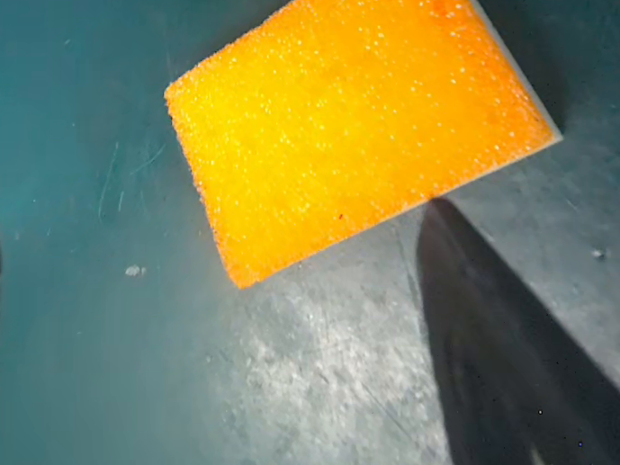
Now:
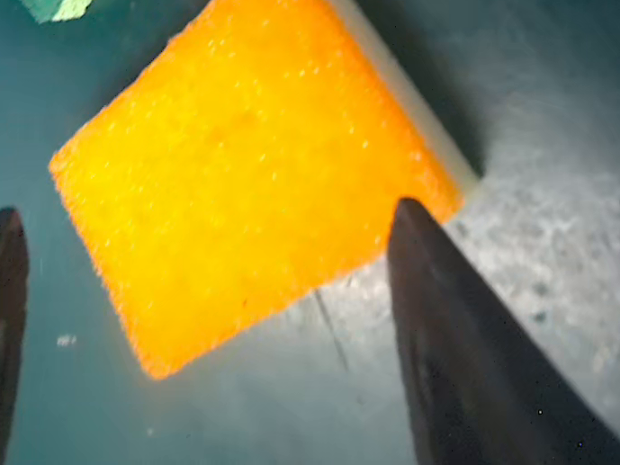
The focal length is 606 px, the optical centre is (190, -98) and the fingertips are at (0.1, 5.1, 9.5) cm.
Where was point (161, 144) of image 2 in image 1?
[279, 77]
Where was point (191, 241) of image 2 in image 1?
[295, 162]
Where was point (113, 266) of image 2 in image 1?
[214, 184]
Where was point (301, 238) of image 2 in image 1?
[404, 160]
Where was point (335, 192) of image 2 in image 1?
[439, 123]
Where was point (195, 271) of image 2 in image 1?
[295, 189]
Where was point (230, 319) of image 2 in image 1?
[324, 232]
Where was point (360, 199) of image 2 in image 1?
[461, 129]
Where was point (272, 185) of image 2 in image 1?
[381, 115]
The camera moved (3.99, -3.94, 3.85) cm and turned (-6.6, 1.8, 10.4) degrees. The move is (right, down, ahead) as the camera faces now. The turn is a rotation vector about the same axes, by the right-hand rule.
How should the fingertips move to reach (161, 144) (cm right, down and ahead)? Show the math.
Same point in image 1: (279, 77)
Lens distortion: small
With the camera's turn undone = (279, 77) rotated by (6.6, -1.8, -10.4) degrees = (281, -13)
Disparity in y = -13 - 144 = -157 px
Pixels from centre = -13 - (-98) = 85 px
Depth = (focal length * move down - pixels from centre * move ahead) / disparity = (606 * (-3.94) - 85 * 3.85) / (-157) = (-2387.64 - 327.25) / (-157) = -2714.89 / (-157) = 17.3 cm
Right of the camera ~ -0.8 cm
Down from the camera ~ 6.4 cm
Offset = (right, down, depth) - fingertips = (-0.8, 6.4, 17.3) - (0.1, 5.1, 9.5) = (-0.9, 1.3, 7.8) cm
Would the fingertips close on that exact spot? no
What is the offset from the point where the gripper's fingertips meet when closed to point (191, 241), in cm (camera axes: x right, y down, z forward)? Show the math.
Same point in image 1: (295, 162)
Lens distortion: small
With the camera's turn undone = (295, 162) rotated by (6.6, -1.8, -10.4) degrees = (309, 62)
Disparity in y = 62 - 241 = -179 px
Pixels from centre = 62 - (-98) = 160 px
Depth = (focal length * move down - pixels from centre * move ahead) / disparity = (606 * (-3.94) - 160 * 3.85) / (-179) = (-2387.64 - 616) / (-179) = -3003.64 / (-179) = 16.8 cm
Right of the camera ~ 0.0 cm
Down from the camera ~ 8.8 cm
Offset = (right, down, depth) - fingertips = (0.0, 8.8, 16.8) - (0.1, 5.1, 9.5) = (-0.1, 3.7, 7.3) cm
Would the fingertips close on that exact spot? no
